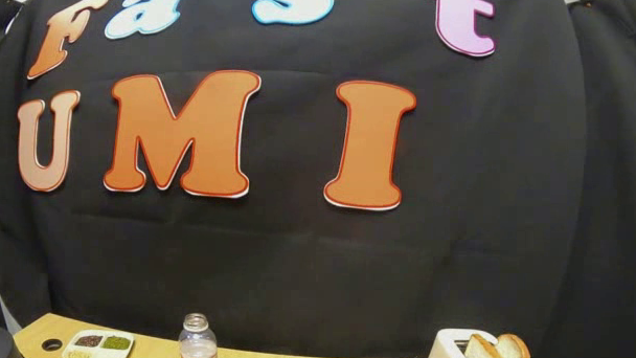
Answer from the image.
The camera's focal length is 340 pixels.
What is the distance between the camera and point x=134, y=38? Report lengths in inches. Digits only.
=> 27.0
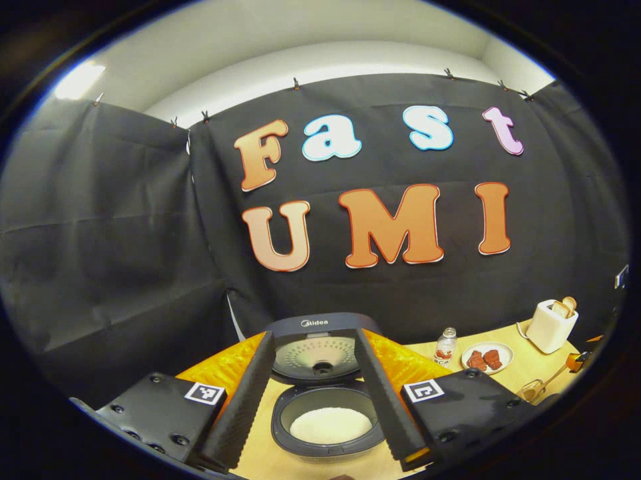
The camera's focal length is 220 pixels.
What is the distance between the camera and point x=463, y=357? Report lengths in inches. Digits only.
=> 20.3
